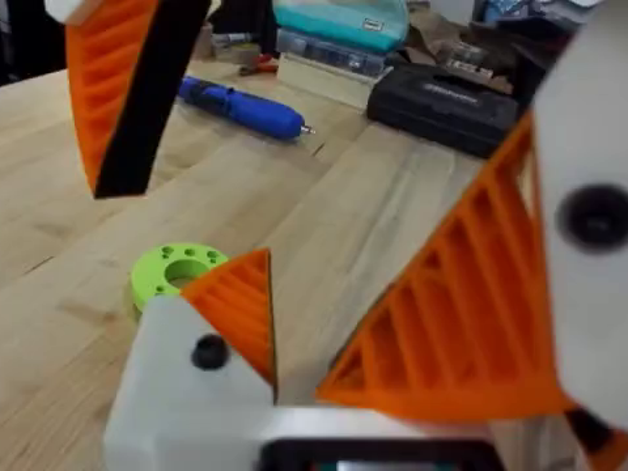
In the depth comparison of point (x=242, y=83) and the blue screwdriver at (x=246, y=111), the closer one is the blue screwdriver at (x=246, y=111).
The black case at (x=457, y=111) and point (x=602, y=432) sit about 0.64 m from each other.
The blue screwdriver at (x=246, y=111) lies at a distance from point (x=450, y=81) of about 0.41 m.
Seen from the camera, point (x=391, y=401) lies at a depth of 0.13 m.
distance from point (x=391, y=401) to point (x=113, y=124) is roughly 0.13 m
